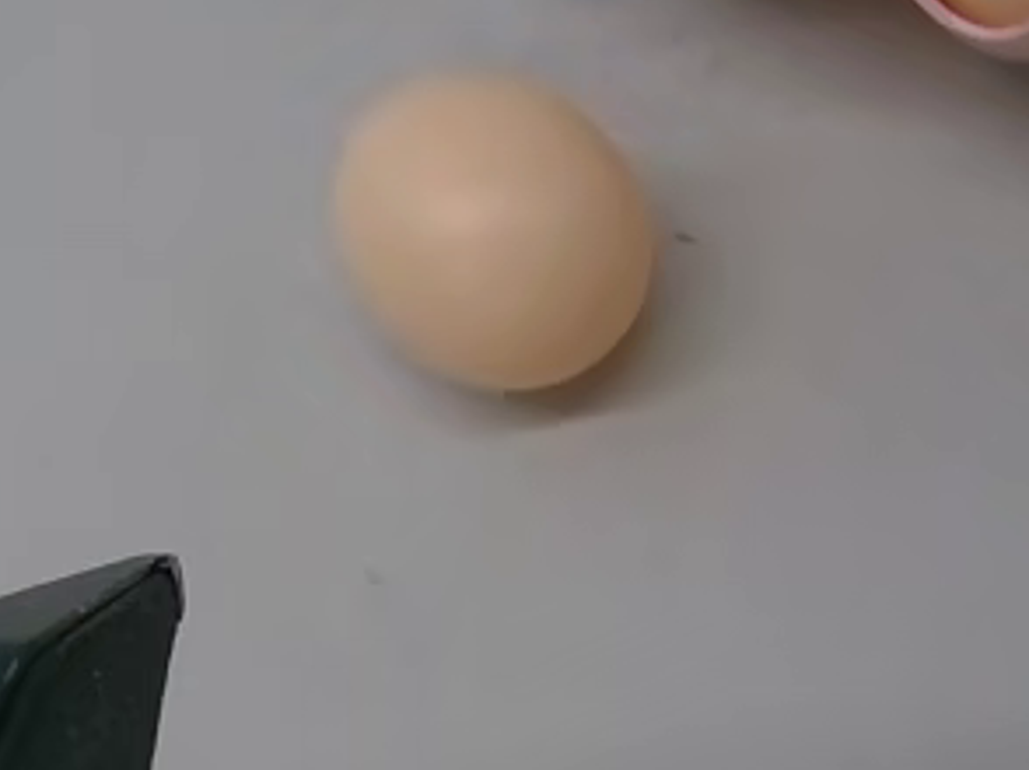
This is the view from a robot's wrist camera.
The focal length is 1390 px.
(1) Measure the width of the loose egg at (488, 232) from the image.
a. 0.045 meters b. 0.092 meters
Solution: a. 0.045 meters
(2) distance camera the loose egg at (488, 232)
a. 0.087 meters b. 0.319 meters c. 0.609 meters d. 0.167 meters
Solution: d. 0.167 meters
